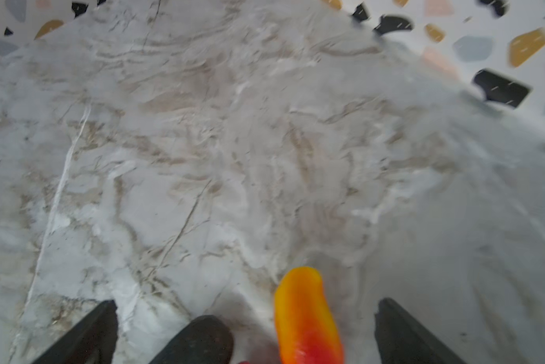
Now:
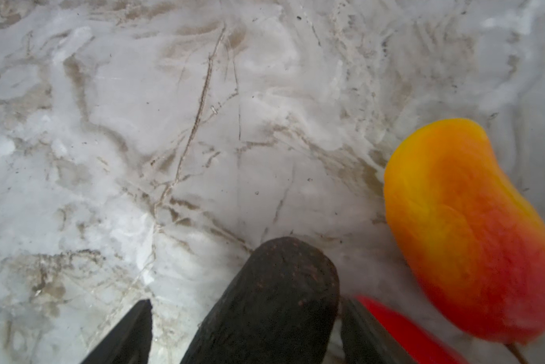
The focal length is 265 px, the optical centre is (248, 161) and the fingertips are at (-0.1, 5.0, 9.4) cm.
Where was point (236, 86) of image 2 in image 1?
[209, 216]
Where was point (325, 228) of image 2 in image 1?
[241, 317]
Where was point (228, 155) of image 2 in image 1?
[195, 257]
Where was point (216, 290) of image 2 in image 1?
[166, 345]
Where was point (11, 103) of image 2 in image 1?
[76, 195]
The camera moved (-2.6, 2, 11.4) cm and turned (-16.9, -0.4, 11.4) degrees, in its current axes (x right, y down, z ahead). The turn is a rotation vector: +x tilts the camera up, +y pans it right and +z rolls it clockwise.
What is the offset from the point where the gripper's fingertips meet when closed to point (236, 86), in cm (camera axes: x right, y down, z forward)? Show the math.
Same point in image 1: (209, 216)
Lens distortion: small, but non-square pixels can throw off triangulation
Estimated depth ≈ 15.4 cm
Right of the camera ≈ -0.7 cm
Down from the camera ≈ -4.0 cm
Offset = (right, down, depth) - fingertips = (-0.7, -4.0, 15.4) - (-0.1, 5.0, 9.4) = (-0.6, -9.0, 6.0) cm
Between the fingers? no
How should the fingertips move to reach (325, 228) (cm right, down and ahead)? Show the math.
Same point in image 1: (241, 317)
Lens distortion: small
With the camera's turn undone = (241, 317) rotated by (16.9, 0.4, -11.4) degrees = (264, 224)
Disparity in x = 264 - 325 = -61 px
Pixels from centre = 264 - 248 = 16 px
Depth = (focal length × move right - pixels from centre × move ahead) / disparity = (265 × (-2.6) - 16 × 11.4) / (-61) = (-689 - 182.4) / (-61) = -871.4 / (-61) = 14.3 cm
Right of the camera ≈ 4.2 cm
Down from the camera ≈ 3.4 cm
Offset = (right, down, depth) - fingertips = (4.2, 3.4, 14.3) - (-0.1, 5.0, 9.4) = (4.3, -1.6, 4.9) cm
Between the fingers? no
